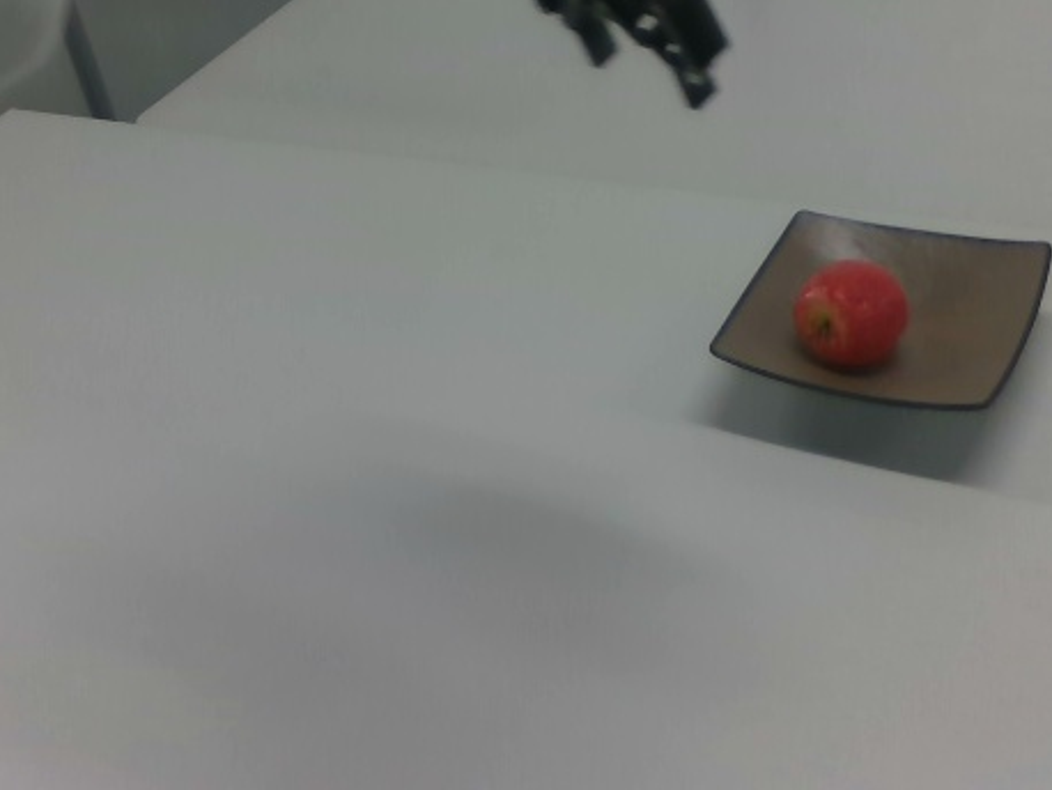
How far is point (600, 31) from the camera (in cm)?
91.5
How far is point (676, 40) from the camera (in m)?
0.801
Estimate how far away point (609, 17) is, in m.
0.828
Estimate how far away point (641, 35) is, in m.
0.823
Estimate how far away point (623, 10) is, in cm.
82.3
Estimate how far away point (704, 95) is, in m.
0.849
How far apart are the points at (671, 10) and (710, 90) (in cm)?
8.6
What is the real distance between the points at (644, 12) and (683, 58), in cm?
3.9
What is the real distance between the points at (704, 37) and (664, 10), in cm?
5.7
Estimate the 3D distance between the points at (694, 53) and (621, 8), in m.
0.053
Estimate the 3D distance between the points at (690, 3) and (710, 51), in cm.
3.6
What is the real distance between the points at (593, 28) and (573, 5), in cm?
5.5
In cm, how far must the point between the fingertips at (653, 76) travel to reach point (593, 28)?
5.1
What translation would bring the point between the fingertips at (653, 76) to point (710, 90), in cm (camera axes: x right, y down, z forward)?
2.9, 1.4, -4.6
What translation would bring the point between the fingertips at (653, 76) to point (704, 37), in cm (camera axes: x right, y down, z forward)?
2.1, -1.5, -6.8
